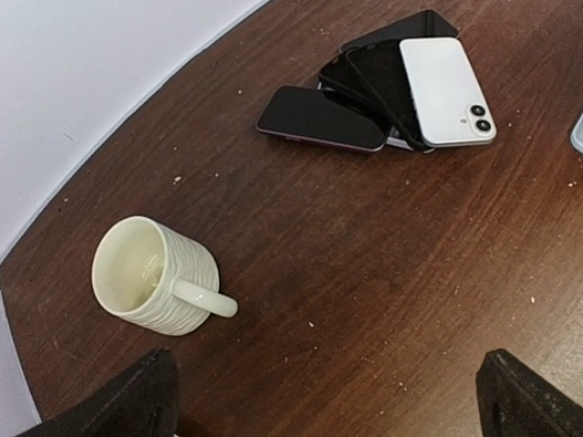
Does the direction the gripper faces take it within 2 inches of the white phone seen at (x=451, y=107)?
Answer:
No.
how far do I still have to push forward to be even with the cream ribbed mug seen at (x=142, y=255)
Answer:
8.6 inches or so.
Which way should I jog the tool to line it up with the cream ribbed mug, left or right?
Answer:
Hmm, left.
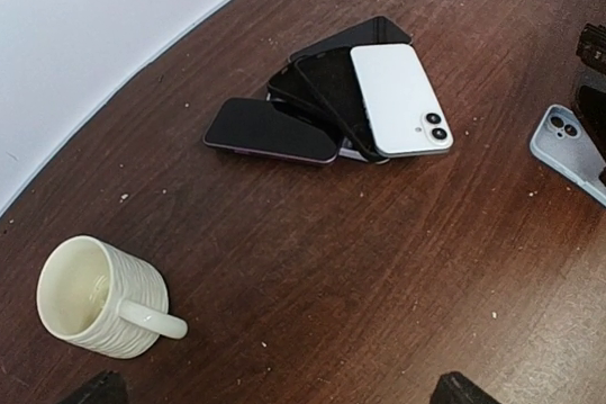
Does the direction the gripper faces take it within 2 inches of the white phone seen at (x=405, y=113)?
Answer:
No.
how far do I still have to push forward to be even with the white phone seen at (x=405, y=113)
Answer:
10.4 inches or so.
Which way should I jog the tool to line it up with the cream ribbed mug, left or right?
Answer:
Hmm, left.
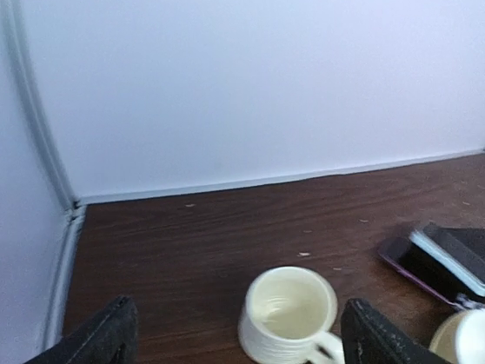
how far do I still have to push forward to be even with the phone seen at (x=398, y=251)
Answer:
9.6 inches or so.
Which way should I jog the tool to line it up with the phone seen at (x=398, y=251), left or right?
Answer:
Hmm, right.
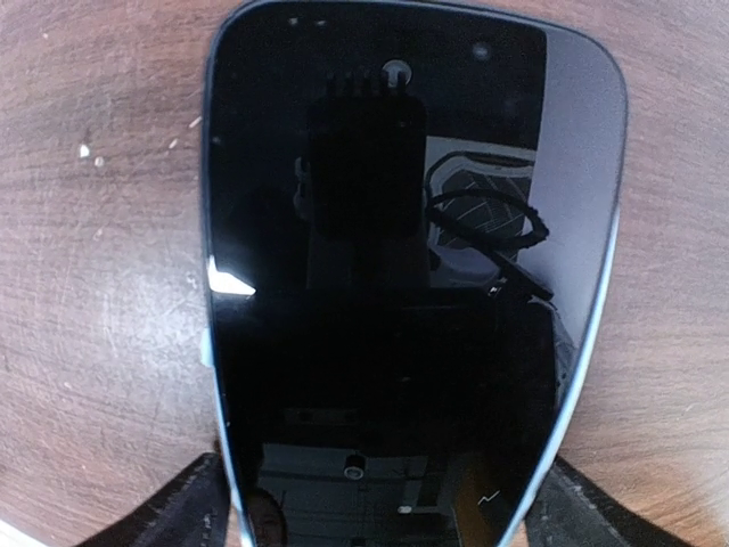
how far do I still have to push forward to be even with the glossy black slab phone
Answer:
0.3 inches or so.
